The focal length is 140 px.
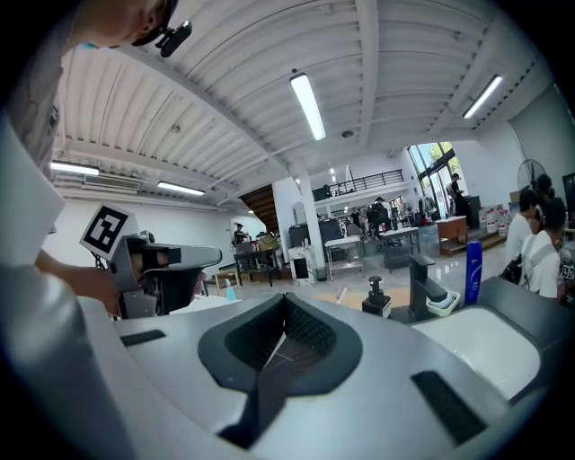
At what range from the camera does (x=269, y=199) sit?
4567 millimetres

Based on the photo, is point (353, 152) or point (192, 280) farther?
point (353, 152)

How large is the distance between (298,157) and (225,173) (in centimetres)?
189.3

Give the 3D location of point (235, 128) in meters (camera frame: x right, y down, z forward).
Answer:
(-0.744, -1.443, 1.661)

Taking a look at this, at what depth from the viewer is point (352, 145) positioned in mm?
2719

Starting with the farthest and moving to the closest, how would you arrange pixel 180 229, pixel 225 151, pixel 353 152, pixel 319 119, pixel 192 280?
1. pixel 180 229
2. pixel 353 152
3. pixel 225 151
4. pixel 319 119
5. pixel 192 280

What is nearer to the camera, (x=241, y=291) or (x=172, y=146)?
(x=172, y=146)

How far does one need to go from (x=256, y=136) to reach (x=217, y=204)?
2.893 metres

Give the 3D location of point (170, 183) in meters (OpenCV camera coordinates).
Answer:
(-2.491, -0.936, 2.302)

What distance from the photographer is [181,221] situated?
374.0cm

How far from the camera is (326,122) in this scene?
6.593 ft

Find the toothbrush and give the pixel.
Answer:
(340, 294)

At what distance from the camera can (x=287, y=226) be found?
3.911 m

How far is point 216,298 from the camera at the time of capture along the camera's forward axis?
1.204m

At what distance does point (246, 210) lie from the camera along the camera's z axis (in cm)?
526.5

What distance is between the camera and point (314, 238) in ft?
10.148

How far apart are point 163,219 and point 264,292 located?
3.649 meters

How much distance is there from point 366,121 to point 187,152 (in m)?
3.281
